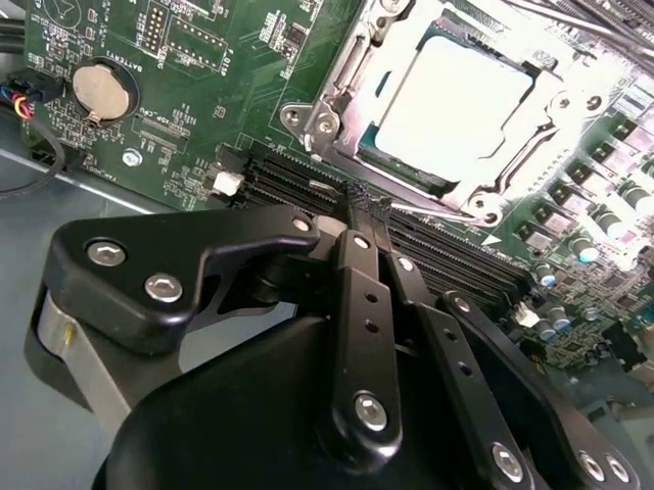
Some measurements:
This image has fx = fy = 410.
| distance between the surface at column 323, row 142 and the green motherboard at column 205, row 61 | 0.051 metres. |
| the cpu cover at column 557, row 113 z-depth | 0.142 metres. |
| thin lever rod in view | Yes. |
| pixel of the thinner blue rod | Not in this picture. |
